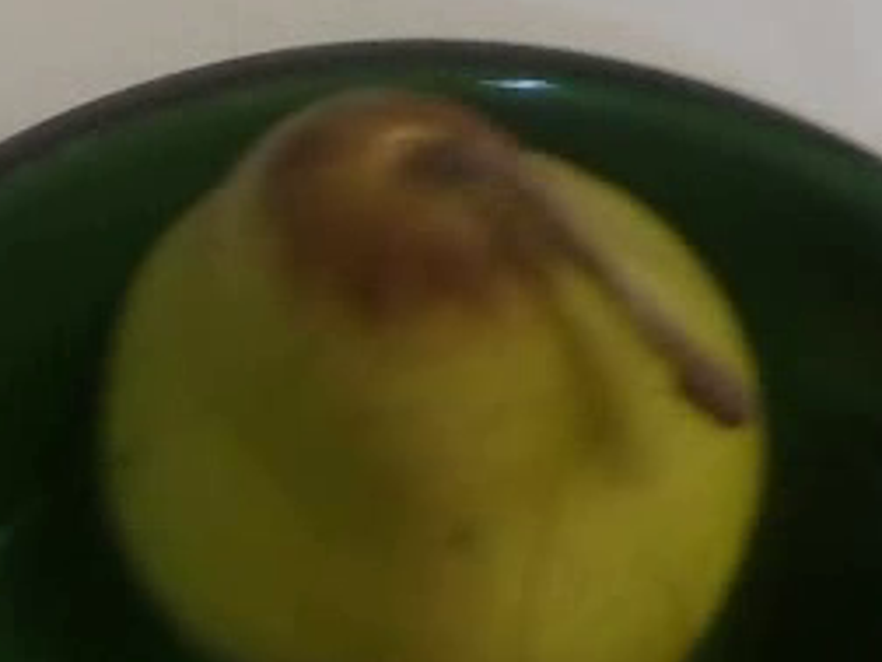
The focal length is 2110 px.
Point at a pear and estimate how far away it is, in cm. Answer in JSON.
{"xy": [432, 432], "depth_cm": 21.1}
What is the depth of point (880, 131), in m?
0.32
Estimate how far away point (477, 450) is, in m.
0.21
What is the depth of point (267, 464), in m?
0.22
